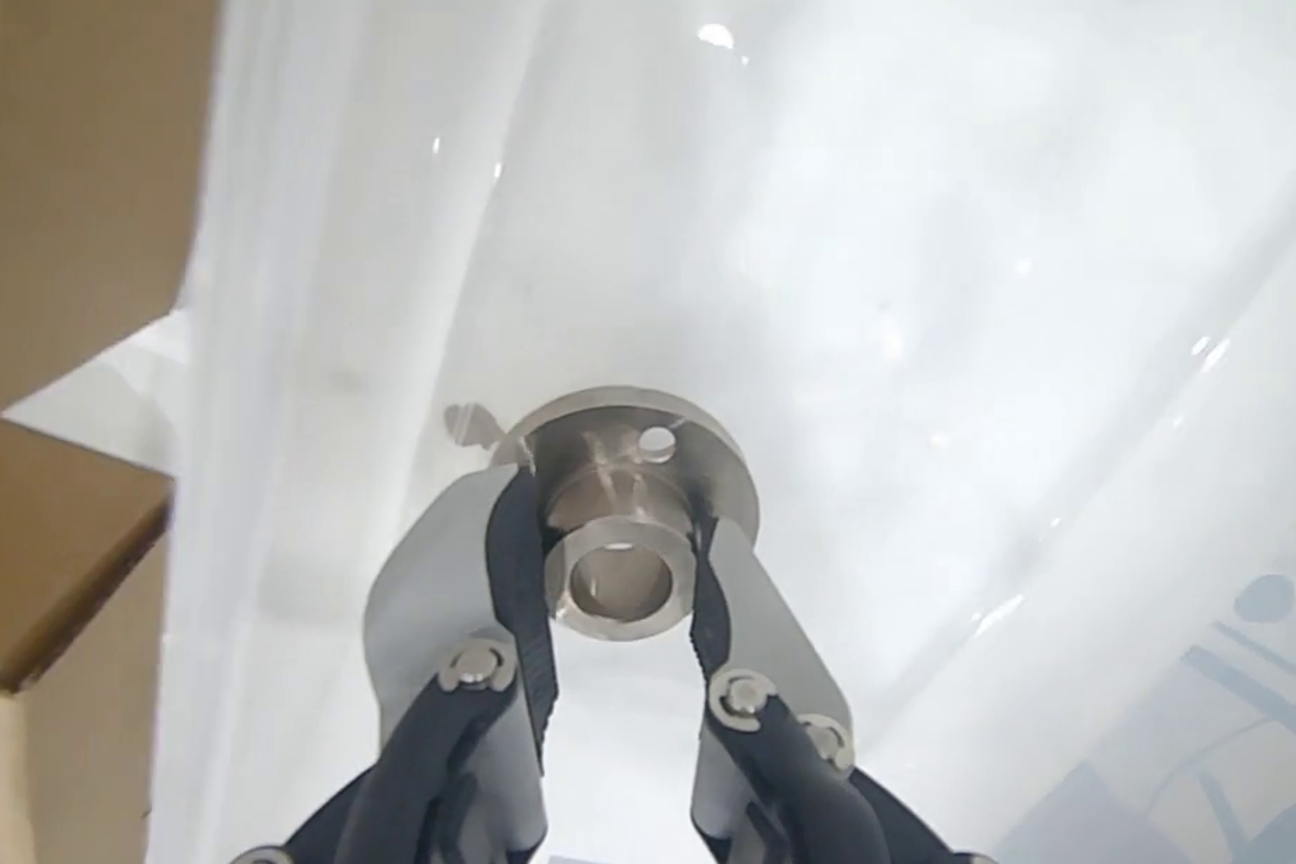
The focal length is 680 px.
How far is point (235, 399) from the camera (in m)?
0.15
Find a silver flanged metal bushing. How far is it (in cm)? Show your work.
Pixel: (618, 460)
Edges: (595, 391), (679, 619)
Apparent size = sqrt((679 - 595)^2 + (619 - 391)^2) = 243 px
Actual size: about 5.1 cm
Depth = focal length * actual size / apparent size = 680 * 5.1 / 243 = 14.3 cm
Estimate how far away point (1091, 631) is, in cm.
20.4
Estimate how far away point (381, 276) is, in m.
0.14
